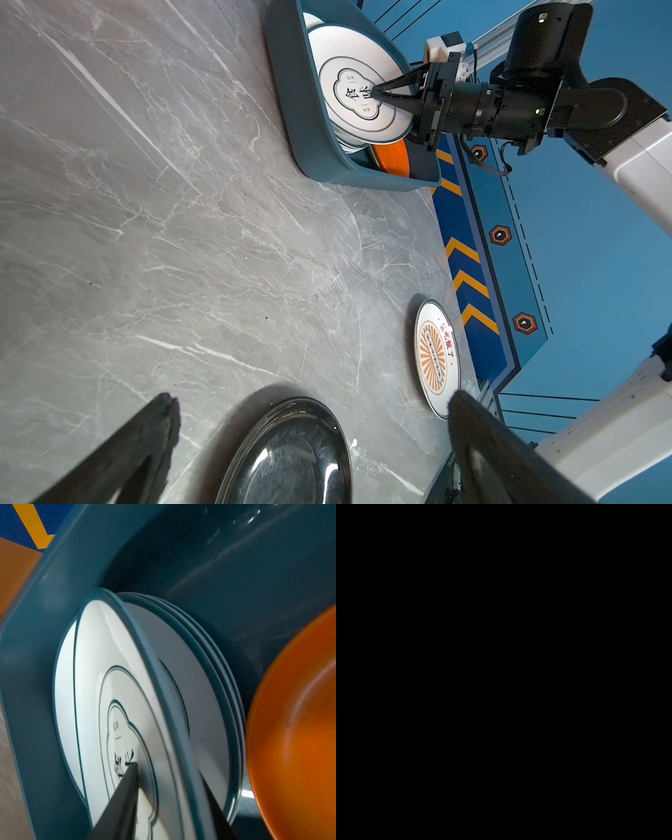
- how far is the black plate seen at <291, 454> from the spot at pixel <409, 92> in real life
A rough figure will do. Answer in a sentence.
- Taking depth into account, the spot at pixel <409, 92> and the black plate seen at <291, 454> are 420 millimeters apart.
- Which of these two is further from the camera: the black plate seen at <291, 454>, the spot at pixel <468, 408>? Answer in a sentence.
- Checking the black plate seen at <291, 454> against the spot at pixel <468, 408>, the farther from the camera turns out to be the black plate seen at <291, 454>.
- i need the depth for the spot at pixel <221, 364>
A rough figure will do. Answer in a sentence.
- By my estimate, the spot at pixel <221, 364> is 219 millimeters from the camera.
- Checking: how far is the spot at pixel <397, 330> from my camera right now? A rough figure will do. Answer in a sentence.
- The distance between the camera and the spot at pixel <397, 330> comes out to 444 millimeters.
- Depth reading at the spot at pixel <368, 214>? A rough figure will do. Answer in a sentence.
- Measured from the camera, the spot at pixel <368, 214> is 452 millimeters away.
